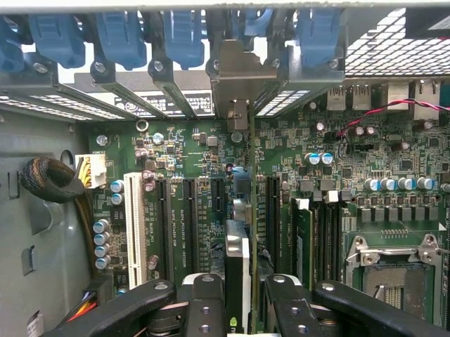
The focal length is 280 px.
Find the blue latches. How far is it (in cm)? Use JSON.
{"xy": [119, 35], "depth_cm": 8.1}
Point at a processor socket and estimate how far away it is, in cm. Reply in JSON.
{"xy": [394, 274], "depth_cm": 21.3}
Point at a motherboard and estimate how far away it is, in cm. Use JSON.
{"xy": [190, 155], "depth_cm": 20.7}
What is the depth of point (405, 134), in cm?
20.8
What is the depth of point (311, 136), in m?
0.207
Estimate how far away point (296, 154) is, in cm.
20.8
